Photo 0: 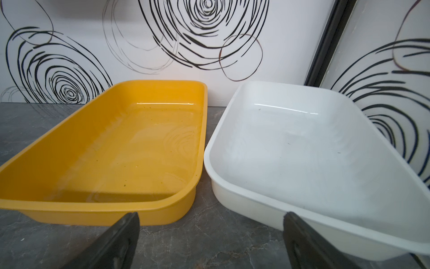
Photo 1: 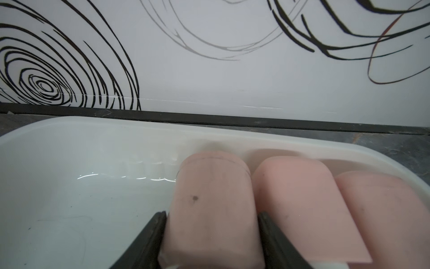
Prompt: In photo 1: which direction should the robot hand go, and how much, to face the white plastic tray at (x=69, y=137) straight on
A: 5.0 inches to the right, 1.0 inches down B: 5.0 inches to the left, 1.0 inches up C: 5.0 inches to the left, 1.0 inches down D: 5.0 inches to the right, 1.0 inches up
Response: B: 5.0 inches to the left, 1.0 inches up

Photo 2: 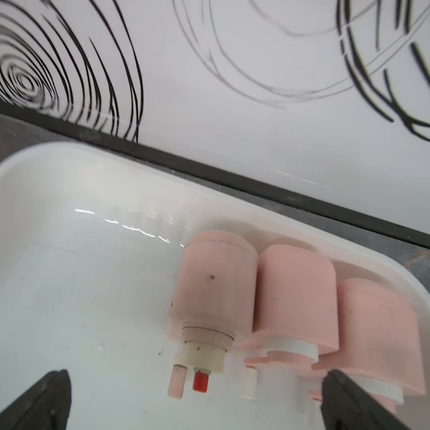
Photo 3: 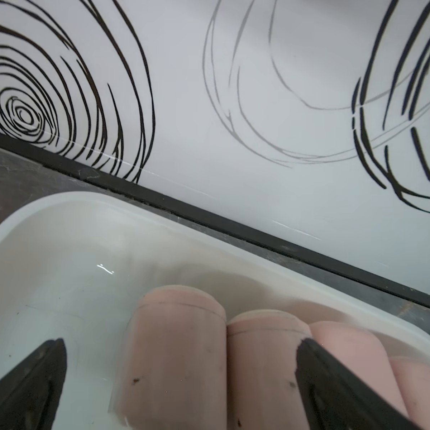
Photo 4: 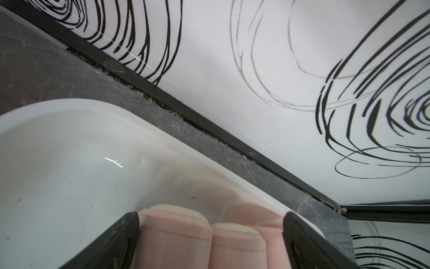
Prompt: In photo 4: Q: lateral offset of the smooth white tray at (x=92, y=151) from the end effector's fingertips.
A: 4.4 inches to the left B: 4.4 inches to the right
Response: A: 4.4 inches to the left

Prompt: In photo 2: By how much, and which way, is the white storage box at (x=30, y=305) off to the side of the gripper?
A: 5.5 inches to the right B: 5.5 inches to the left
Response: B: 5.5 inches to the left

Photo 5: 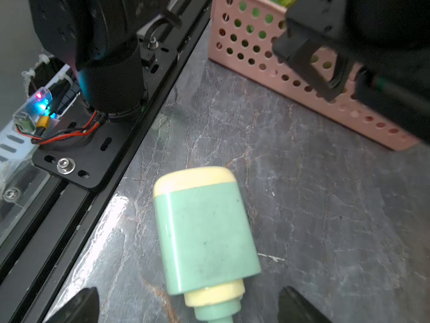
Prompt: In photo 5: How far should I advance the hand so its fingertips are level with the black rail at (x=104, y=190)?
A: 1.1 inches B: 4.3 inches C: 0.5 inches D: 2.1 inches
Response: B: 4.3 inches

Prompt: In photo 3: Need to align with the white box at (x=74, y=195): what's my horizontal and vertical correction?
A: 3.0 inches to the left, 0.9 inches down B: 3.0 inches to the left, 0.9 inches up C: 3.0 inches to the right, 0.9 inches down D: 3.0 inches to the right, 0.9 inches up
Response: B: 3.0 inches to the left, 0.9 inches up

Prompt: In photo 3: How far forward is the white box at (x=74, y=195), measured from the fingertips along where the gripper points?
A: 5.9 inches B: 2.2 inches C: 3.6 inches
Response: C: 3.6 inches

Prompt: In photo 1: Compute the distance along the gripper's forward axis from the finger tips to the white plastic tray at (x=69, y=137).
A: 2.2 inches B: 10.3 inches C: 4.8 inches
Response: A: 2.2 inches

